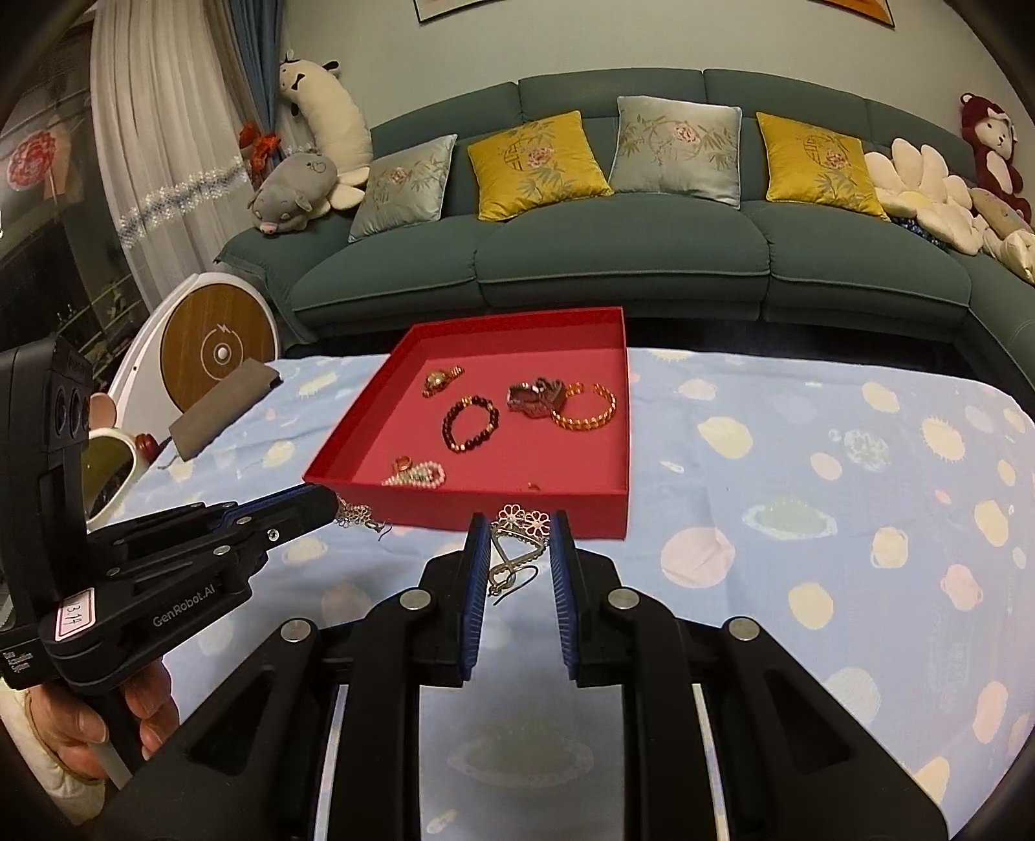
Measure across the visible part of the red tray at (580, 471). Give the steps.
Real size ≈ 24.9 cm
Edges: (339, 423), (629, 423)
Apparent size = 629 − 339 = 290 px
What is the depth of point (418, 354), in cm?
44.9
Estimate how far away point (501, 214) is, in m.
1.095
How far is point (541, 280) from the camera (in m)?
0.876
